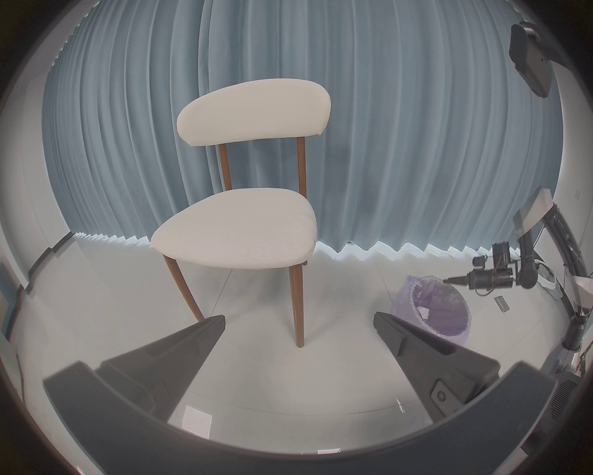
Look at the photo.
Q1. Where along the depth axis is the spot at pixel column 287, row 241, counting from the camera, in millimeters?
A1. 294 millimeters

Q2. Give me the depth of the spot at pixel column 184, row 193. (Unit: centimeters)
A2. 77.9 centimeters

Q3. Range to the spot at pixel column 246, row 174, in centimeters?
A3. 70.8 centimeters

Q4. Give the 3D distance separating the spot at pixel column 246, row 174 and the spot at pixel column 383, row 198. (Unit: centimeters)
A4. 65.2 centimeters

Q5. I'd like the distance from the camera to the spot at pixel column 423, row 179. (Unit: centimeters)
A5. 61.1 centimeters

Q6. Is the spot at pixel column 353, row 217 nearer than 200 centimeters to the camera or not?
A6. yes

